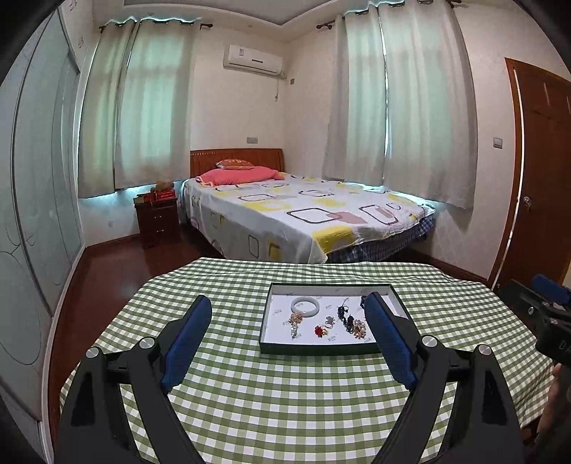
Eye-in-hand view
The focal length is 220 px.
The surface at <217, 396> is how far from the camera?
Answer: 0.279 m.
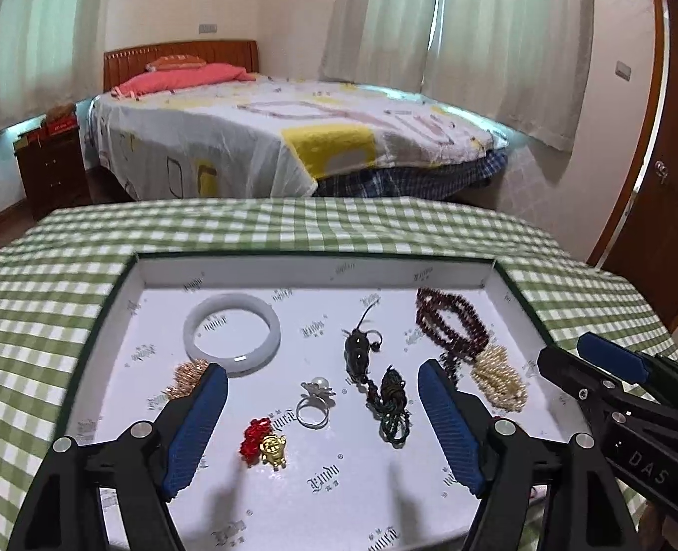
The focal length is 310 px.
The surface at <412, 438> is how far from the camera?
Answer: 0.161 m.
